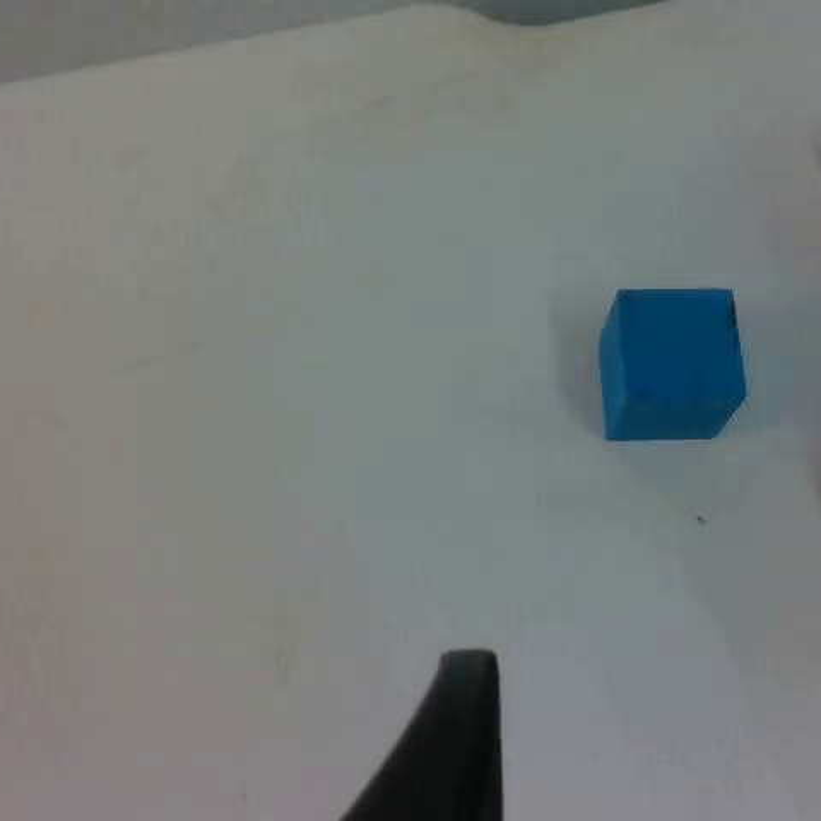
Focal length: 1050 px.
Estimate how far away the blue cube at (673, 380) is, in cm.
45.2
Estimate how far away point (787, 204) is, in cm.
51.3
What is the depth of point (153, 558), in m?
0.423
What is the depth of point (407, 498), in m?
0.440
